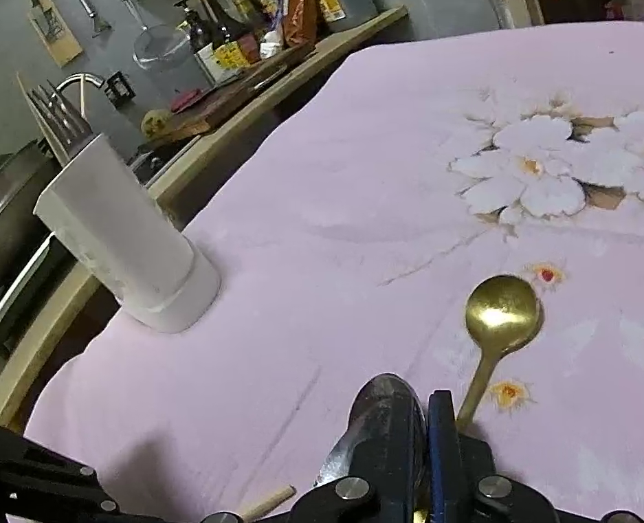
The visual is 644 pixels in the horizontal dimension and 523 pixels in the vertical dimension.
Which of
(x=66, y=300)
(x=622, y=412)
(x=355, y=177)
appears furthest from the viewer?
(x=66, y=300)

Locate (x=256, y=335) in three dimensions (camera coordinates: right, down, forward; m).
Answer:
(-0.035, 0.038, 0.218)

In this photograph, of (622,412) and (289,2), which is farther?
(289,2)

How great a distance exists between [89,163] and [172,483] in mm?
175

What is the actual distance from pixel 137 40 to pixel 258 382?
1.05m

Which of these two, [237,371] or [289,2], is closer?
[237,371]

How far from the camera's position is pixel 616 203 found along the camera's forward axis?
0.510 ft

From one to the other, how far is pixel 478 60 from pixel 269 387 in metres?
0.33

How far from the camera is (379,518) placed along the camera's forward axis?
69 millimetres

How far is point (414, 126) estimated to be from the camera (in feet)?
0.98

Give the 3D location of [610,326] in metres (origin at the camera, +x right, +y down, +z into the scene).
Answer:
(0.094, 0.020, 0.114)

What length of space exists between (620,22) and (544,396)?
361 mm

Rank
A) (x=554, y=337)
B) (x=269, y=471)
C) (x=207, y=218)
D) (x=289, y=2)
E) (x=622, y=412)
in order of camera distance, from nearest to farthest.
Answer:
(x=622, y=412) → (x=554, y=337) → (x=269, y=471) → (x=207, y=218) → (x=289, y=2)

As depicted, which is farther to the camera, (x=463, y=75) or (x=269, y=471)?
(x=463, y=75)

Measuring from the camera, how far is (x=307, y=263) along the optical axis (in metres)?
0.24

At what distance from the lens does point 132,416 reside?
22.7 centimetres

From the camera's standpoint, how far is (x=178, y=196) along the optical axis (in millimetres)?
545

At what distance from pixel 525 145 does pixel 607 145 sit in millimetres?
50

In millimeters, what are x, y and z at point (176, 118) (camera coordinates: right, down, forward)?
(-310, -293, 806)

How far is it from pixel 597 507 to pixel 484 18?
0.82 meters

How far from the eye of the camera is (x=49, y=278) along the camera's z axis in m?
0.55

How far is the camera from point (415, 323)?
6.48 inches

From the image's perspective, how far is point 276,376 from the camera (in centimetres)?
18.7
